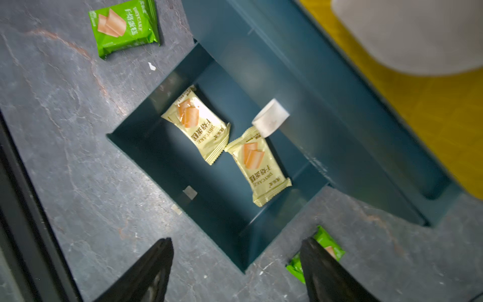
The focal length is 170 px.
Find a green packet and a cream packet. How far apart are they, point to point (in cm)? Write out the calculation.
Green packet: at (124, 24), depth ≈ 20.3 cm
Cream packet: at (188, 113), depth ≈ 20.8 cm
Difference in the image plane ≈ 12.5 cm
Depth difference = 20.8 − 20.3 = 0.5 cm
Distance = √(difference in the image plane² + depth difference²) = √(12.5² + 0.5²) = 12.5 cm
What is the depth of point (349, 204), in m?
0.24
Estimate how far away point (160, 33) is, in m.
0.22
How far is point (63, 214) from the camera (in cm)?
21.8
